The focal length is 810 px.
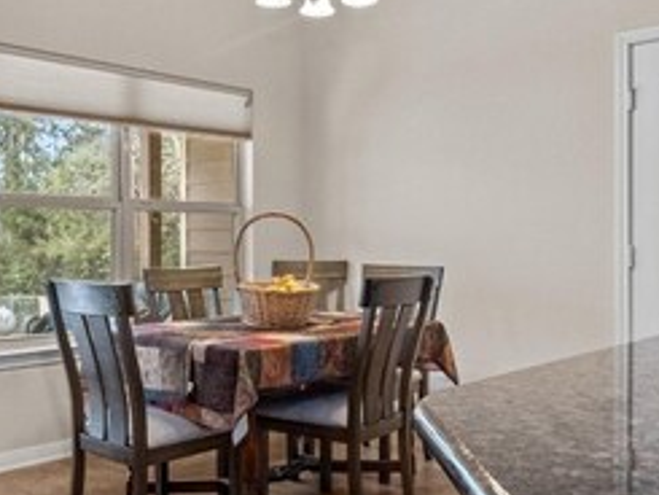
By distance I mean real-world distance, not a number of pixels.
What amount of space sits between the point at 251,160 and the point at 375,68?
2.97 ft

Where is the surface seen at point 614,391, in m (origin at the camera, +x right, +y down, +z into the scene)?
(0.34, 0.18, 1.01)

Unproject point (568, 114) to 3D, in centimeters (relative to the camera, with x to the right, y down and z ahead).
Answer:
(115, -64, 405)

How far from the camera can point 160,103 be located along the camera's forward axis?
4.33 m

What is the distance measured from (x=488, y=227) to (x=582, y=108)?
0.75 metres

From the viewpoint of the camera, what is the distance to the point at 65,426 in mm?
3897

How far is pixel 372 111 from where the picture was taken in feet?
15.8

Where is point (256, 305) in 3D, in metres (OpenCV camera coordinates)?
(-0.29, 0.22, 3.07)

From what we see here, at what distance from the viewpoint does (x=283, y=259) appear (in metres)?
4.86

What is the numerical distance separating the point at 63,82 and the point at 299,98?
1.66m

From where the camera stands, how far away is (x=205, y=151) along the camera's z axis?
470 cm

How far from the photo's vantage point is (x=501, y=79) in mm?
4283

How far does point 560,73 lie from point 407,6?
1.04 meters

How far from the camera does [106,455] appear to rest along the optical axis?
2607 mm

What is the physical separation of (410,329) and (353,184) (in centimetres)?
206

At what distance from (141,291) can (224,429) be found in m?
1.36

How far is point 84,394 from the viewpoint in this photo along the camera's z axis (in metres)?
2.78

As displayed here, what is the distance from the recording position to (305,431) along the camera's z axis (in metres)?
2.79
